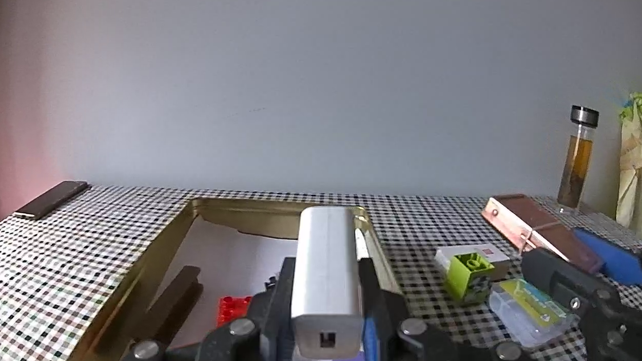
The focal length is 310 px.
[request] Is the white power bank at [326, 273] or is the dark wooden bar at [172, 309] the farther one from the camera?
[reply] The dark wooden bar is further.
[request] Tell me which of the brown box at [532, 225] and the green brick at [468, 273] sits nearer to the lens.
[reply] The brown box is closer.
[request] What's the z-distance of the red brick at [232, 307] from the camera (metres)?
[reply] That's 0.207 m.
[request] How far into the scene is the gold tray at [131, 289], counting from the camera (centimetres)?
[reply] Maybe 18.9 cm.
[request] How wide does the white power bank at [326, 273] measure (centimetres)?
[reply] Best guess: 2.0 cm.
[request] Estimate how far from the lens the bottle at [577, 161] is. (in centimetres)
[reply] I'd say 46.6 cm.
